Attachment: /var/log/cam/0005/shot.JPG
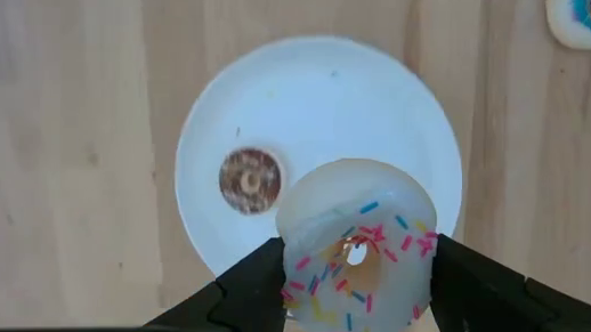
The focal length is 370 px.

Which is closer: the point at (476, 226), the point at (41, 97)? the point at (476, 226)
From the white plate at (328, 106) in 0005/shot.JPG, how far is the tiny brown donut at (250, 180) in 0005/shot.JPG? 0.075 metres
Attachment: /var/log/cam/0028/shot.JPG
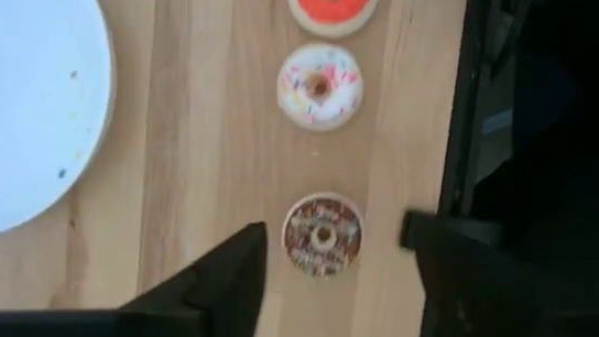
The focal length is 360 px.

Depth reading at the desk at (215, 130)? 0.220 metres
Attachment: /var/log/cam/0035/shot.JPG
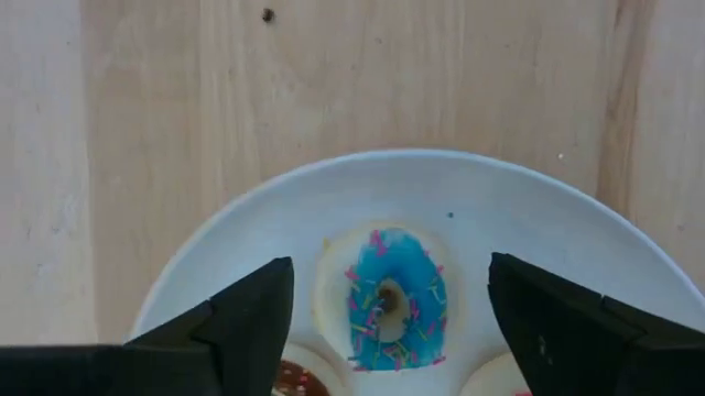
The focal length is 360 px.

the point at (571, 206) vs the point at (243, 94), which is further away the point at (243, 94)
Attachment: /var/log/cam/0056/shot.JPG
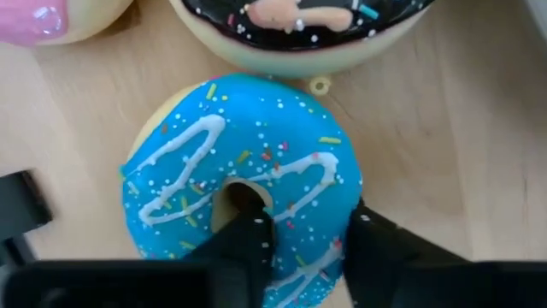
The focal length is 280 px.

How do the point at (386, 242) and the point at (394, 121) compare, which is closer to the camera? the point at (386, 242)
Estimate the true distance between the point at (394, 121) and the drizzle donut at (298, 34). 0.051 metres
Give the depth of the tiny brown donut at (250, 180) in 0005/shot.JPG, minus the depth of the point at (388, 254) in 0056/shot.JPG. 0.197 metres
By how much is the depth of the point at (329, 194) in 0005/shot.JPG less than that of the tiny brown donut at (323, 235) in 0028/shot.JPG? 0.115 metres
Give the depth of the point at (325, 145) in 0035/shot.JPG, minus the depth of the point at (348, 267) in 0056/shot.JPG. 0.041 metres
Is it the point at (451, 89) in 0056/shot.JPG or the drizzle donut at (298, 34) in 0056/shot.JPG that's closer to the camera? the drizzle donut at (298, 34) in 0056/shot.JPG
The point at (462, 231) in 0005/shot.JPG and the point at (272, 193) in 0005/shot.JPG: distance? 0.141 metres
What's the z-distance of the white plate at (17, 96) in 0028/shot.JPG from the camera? 0.215 metres
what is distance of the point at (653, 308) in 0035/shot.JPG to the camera 0.105 metres
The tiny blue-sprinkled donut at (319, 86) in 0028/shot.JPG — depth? 0.206 metres
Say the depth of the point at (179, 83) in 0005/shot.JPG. 0.278 metres
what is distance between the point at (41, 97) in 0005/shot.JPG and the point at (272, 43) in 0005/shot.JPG 0.193 metres
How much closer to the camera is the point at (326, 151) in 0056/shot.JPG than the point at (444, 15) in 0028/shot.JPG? 0.131 metres
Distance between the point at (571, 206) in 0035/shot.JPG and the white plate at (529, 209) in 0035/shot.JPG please 0.011 metres
